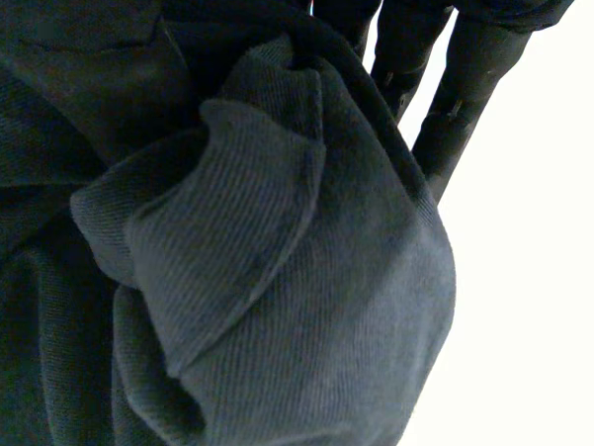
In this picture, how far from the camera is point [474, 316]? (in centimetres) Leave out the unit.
51.4
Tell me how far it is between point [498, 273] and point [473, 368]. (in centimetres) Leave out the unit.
13.0
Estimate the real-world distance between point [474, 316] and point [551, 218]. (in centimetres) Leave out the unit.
18.2
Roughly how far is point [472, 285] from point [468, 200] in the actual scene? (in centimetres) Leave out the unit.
12.1
